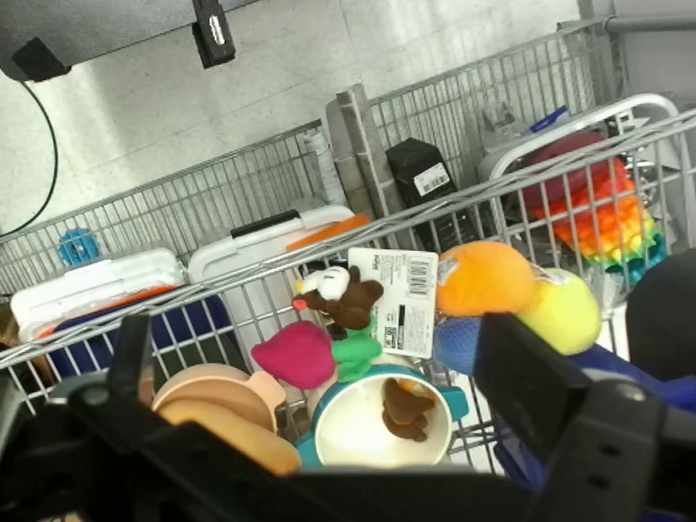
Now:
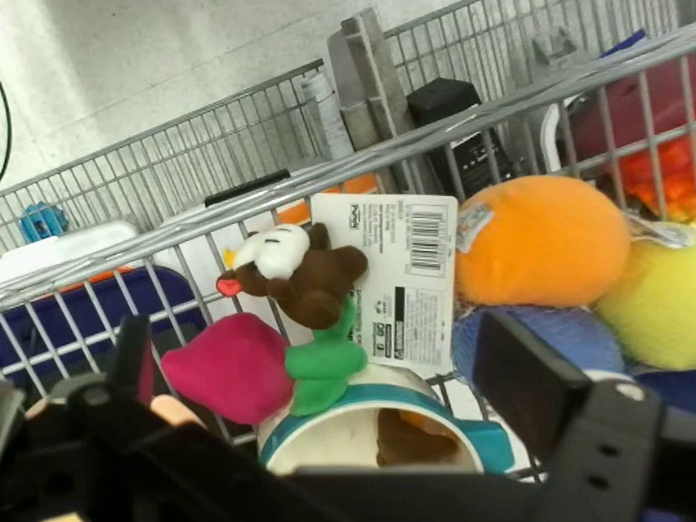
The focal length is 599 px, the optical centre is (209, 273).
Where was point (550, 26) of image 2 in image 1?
[496, 100]
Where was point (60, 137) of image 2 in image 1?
[96, 173]
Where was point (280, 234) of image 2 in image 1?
[333, 272]
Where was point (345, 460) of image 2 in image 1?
[362, 416]
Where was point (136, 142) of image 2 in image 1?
[167, 182]
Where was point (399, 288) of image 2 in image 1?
[401, 306]
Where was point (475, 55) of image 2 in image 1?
[438, 120]
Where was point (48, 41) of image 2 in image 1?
[91, 94]
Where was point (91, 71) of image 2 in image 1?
[126, 120]
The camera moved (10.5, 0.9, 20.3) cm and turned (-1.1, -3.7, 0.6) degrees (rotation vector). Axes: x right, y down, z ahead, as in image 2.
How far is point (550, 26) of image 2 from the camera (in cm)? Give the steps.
Match in image 1: (496, 100)
Lens distortion: small
Without the rotation = (496, 100) rotated by (1.1, 3.7, -0.6) degrees = (545, 78)
Parallax in y = 78 - 26 = 52 px
Pixels from centre = 78 - 273 = -195 px
Depth = (focal length * move down - pixels from centre * move ahead) / parallax = (599 * 0.9 - (-195) * 20.3) / 52 = (539.1 - (-3958.5)) / 52 = 4497.6 / 52 = 86.5 cm
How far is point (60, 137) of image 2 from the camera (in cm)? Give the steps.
Match in image 1: (96, 173)
Lens distortion: small
Without the rotation = (96, 173) rotated by (1.1, 3.7, -0.6) degrees = (134, 163)
Parallax in x = 134 - 60 = 74 px
Pixels from centre = 134 - 209 = -75 px
Depth = (focal length * move right - pixels from centre * move ahead) / parallax = (599 * 10.5 - (-75) * 20.3) / 74 = (6289.5 - (-1522.5)) / 74 = 7812 / 74 = 105.6 cm
